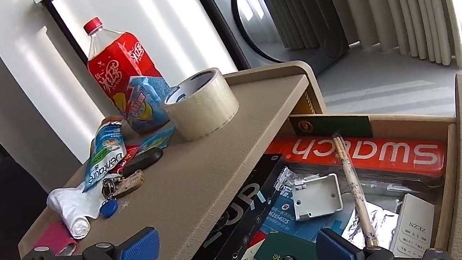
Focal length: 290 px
1. To pass between the red bottle at column 121, row 65 and the tape roll at column 201, row 105 without going around either, which side of the tape roll at column 201, row 105 should the fingers skim past, right or left?
left
2. From the camera's view, can you rule out the red bottle at column 121, row 65 being to the right of the tape roll at column 201, row 105?
yes
3. If the image were rotated a full 360 degrees, which side would the white cloth at column 74, row 205 be on, right or left?
left
